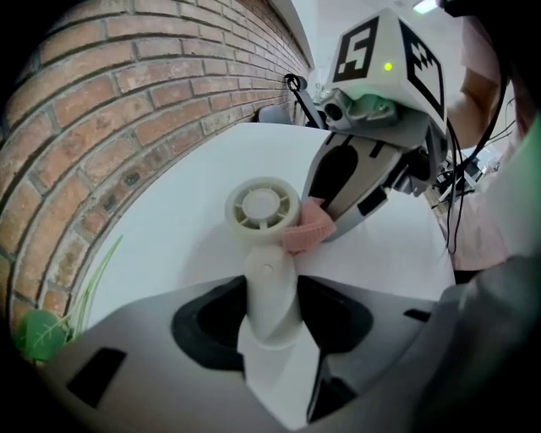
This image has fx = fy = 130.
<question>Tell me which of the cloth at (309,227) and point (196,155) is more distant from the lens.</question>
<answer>Point (196,155).</answer>
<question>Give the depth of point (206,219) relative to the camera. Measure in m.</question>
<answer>Roughly 0.158 meters.</answer>
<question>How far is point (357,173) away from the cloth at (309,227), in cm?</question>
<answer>Roughly 5.3 centimeters.</answer>
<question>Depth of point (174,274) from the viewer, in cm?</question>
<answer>Roughly 11.2 centimeters.</answer>
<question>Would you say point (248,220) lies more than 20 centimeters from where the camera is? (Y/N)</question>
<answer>N.</answer>
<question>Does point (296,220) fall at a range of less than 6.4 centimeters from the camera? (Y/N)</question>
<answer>N.</answer>
